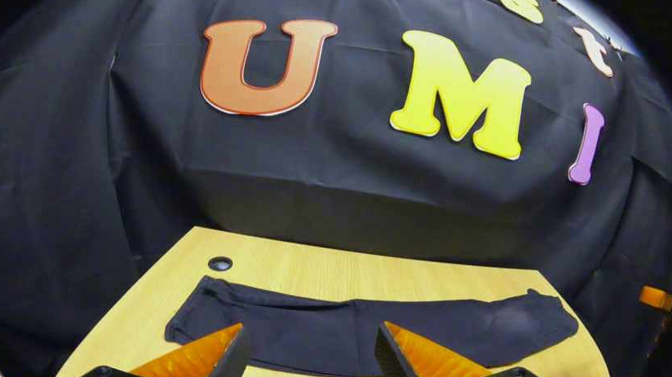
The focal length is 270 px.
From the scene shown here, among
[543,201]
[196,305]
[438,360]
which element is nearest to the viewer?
[438,360]

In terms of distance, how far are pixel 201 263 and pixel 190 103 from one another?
432 millimetres

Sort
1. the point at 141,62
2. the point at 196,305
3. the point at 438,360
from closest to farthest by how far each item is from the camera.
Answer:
the point at 438,360 < the point at 196,305 < the point at 141,62

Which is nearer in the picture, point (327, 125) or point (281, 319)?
point (281, 319)

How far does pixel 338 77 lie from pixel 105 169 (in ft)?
2.117

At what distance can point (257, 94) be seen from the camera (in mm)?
532

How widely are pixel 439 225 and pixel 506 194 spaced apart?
0.693 ft

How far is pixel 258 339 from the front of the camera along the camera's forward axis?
30.5 cm

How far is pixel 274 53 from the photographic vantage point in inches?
20.05

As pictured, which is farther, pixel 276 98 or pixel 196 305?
pixel 276 98

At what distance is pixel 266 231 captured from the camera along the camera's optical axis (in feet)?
2.099

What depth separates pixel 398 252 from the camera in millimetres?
646

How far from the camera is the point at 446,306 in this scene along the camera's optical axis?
459 millimetres

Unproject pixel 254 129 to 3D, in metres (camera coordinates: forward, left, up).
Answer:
(0.552, 0.177, 0.156)

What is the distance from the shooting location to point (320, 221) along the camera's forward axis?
2.008 ft

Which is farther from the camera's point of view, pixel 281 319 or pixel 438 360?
pixel 281 319

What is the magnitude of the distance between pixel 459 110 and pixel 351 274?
1.614 feet

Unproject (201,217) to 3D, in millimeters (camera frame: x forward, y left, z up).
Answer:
(648, 369, -82)

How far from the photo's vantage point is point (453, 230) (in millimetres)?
621

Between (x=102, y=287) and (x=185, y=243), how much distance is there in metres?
0.367

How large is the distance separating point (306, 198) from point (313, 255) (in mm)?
160

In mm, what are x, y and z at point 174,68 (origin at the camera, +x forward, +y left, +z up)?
(503, 389, 365)

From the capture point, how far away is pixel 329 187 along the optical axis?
1.891 ft
